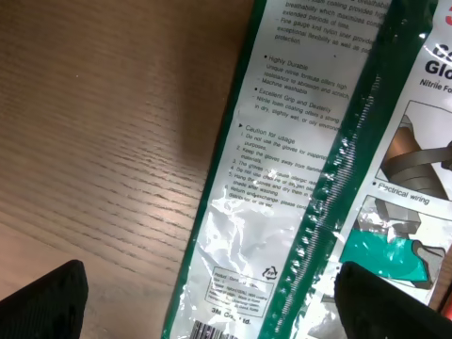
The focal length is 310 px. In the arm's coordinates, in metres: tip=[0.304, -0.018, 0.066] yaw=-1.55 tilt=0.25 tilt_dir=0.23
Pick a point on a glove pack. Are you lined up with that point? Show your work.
Glove pack: pixel (318, 188)
Going straight down, the gripper lands at: (214, 205)
Error right in the image ~ 0.052 m
Error up in the image ~ 0.012 m
Image right, in the arm's axes = (cos(yaw), sin(yaw)) = (cos(-1.55), sin(-1.55)) = (0.021, -1.000)
Image up, in the arm's axes = (-sin(yaw), cos(yaw)) = (1.000, 0.021)
Move = error right * image right + error up * image up = 0.052 * (0.021, -1.000) + 0.012 * (1.000, 0.021) = (0.013, -0.052) m
Goal = tip + move = (0.304, -0.018) + (0.013, -0.052) = (0.317, -0.070) m
Distance to move = sqrt(0.013**2 + (-0.052)**2) = 0.054 m
Lined up (within 0.02 m)? 0.054 >= 0.02, so no
